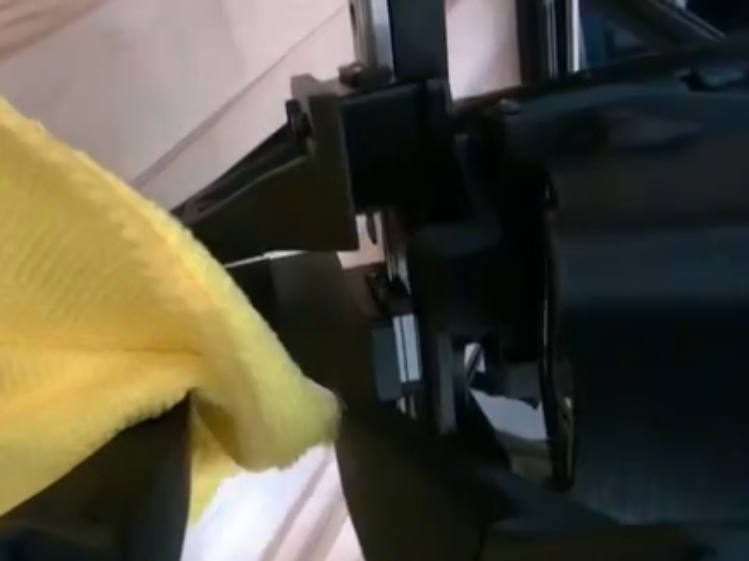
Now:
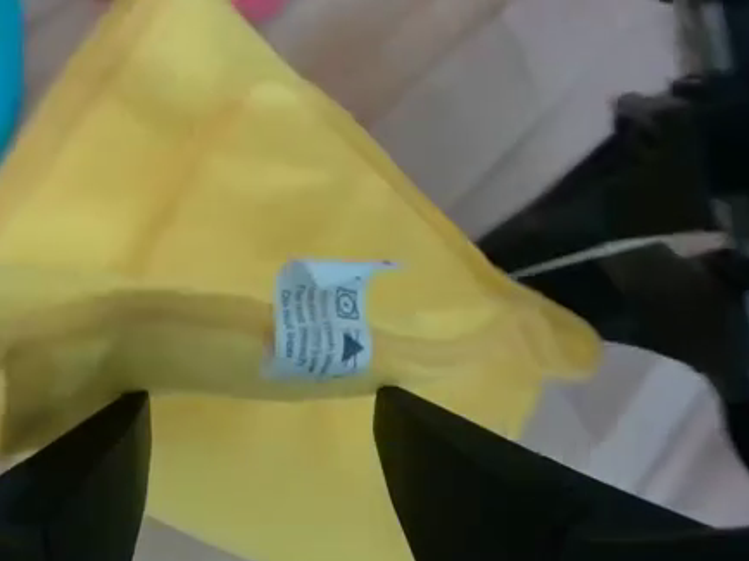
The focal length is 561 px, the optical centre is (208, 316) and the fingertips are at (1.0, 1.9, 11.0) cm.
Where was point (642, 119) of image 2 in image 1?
[303, 104]
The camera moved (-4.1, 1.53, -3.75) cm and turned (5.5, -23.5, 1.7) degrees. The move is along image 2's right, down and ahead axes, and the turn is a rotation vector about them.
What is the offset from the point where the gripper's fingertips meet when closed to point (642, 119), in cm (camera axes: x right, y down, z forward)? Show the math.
In image 1: (303, 104)
Lens distortion: too large to triangulate
Depth by eye ~ 14.3 cm
Right of the camera ~ 11.2 cm
Down from the camera ~ -5.1 cm
Offset = (right, down, depth) - fingertips = (11.2, -5.1, 14.3) - (1.0, 1.9, 11.0) = (10.2, -7.0, 3.3) cm
Between the fingers? no
